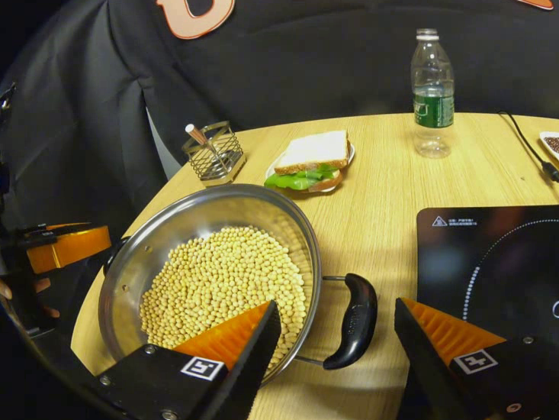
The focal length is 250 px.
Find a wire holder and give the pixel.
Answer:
(213,150)

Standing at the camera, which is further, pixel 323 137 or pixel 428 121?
pixel 323 137

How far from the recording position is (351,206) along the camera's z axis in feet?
1.045

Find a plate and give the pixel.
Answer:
[352, 153]

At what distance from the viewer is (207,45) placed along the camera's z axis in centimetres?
53.4

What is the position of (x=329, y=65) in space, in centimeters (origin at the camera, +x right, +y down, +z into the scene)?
(10.3, -40.2, 49.5)

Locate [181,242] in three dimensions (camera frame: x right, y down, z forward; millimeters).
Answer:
(-137, 51, 319)

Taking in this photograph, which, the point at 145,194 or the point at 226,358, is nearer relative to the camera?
the point at 226,358

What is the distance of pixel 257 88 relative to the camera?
0.617m

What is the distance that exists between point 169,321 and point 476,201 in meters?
0.412

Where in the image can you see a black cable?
(532, 150)

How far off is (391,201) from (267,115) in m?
0.530

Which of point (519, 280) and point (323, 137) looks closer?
point (519, 280)

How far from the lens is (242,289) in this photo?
25.5 cm

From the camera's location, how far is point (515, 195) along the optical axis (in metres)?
0.207

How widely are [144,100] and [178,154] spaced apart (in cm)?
28.6

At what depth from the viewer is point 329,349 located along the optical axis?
0.188 m

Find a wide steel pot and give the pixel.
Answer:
(124, 276)

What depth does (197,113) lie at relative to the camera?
748mm

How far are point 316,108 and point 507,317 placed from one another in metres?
0.656

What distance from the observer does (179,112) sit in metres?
0.755

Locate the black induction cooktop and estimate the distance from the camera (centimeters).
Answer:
(527, 269), 10.8 centimeters

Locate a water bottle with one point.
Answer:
[432, 98]
